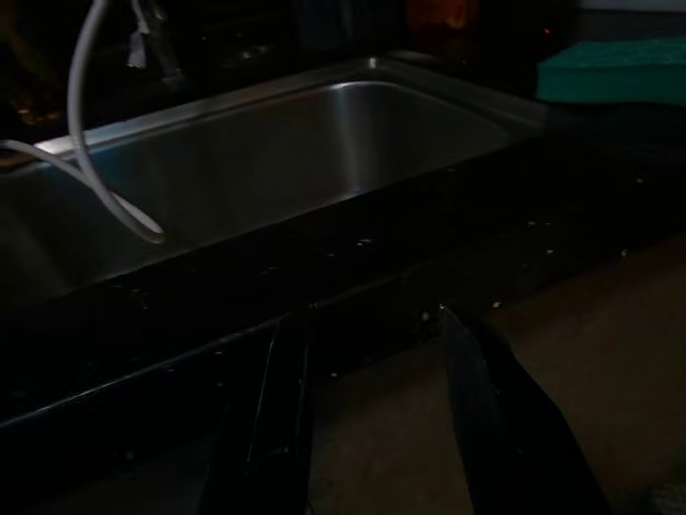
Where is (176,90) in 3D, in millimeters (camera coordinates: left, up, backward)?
(221, 208, -573)

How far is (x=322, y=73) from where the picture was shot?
1.960 ft

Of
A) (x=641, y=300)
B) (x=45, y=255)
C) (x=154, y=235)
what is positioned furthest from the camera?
(x=45, y=255)

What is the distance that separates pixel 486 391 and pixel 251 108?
1.818ft

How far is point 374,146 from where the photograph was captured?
0.587 m

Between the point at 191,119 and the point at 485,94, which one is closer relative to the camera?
the point at 485,94

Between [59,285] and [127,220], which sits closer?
[127,220]

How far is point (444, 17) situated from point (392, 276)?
1.660ft

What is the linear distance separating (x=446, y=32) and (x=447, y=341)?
570 millimetres

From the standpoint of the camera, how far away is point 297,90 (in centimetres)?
58.7

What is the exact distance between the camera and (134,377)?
152 mm

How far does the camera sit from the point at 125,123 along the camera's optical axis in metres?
0.544

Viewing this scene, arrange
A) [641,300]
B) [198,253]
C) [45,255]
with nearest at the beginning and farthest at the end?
[198,253] < [641,300] < [45,255]

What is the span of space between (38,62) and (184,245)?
274mm

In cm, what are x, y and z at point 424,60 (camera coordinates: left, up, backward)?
(-10.1, 22.7, -52.3)

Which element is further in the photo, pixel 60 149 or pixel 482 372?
pixel 60 149

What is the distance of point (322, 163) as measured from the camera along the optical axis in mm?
629

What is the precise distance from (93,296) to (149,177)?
406mm

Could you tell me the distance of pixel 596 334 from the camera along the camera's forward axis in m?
0.303

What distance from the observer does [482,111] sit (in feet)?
1.333

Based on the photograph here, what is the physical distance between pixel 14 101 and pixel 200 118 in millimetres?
210

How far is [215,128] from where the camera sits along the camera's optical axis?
56.6 centimetres

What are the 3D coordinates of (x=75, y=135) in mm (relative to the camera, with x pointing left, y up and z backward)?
(249, 104, -401)
